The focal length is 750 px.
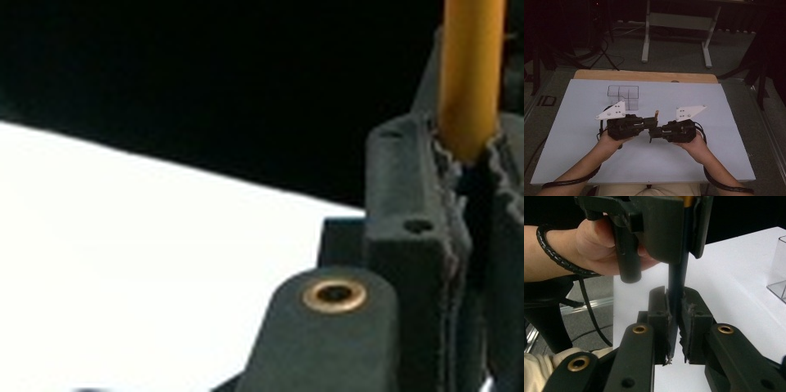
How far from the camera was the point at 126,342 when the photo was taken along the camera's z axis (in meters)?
0.42

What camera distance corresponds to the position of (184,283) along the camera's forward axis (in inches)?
18.34

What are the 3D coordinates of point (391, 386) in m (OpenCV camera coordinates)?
(0.011, 0.016, 0.061)

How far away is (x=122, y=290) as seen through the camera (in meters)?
0.46

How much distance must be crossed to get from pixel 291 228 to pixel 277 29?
76.2 cm

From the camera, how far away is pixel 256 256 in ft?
1.62

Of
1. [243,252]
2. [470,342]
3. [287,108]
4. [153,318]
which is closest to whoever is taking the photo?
[470,342]

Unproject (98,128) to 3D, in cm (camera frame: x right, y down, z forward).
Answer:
(-30.3, -13.0, 148.6)

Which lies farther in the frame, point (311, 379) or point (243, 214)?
point (243, 214)

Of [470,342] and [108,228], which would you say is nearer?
[470,342]

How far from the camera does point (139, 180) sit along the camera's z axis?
570mm

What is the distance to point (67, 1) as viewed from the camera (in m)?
1.39

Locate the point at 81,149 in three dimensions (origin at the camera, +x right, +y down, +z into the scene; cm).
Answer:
(-13.6, -3.7, 60.5)

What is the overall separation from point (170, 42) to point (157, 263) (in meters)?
0.91

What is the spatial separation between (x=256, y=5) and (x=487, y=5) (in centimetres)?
117.9

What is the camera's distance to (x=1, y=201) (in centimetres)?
53.2

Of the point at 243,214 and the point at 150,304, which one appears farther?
the point at 243,214

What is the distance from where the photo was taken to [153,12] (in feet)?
4.34

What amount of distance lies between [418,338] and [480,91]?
3.4 cm

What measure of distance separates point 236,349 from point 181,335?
0.03 metres

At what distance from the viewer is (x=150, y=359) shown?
0.41 meters

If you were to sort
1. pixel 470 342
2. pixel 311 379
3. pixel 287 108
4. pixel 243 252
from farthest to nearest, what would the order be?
pixel 287 108 → pixel 243 252 → pixel 470 342 → pixel 311 379

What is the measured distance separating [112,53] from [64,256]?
3.194 ft
